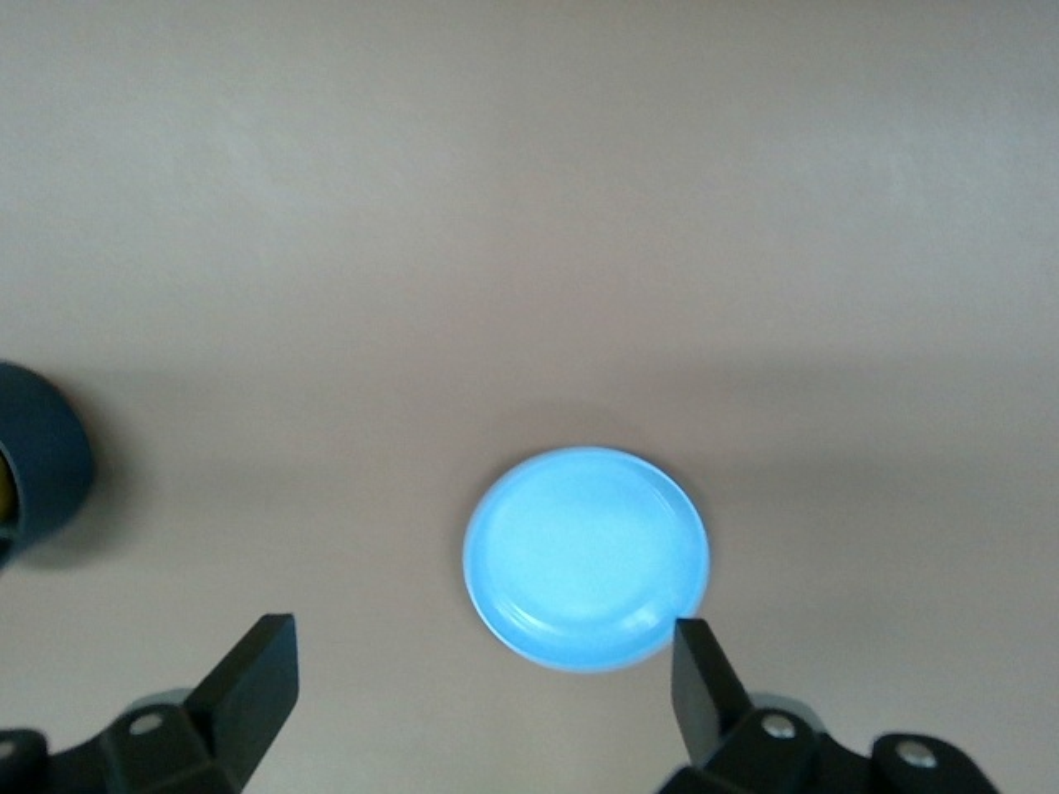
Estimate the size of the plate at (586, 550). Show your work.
Real size ≈ 20.2 cm
Opposite edges: (464, 559), (709, 559)
Size in pixels = 709 − 464 = 245 px
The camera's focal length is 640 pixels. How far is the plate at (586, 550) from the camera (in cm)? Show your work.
Distance from the camera = focal length × real size ÷ size in pixels = 640 × 20.2 ÷ 245 = 52.8 cm
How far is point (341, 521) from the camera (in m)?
0.542
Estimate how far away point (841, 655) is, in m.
0.568
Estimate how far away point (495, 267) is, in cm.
49.4
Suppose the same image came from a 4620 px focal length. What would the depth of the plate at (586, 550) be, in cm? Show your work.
Distance from the camera = focal length × real size ÷ size in pixels = 4620 × 20.2 ÷ 245 = 380.9 cm
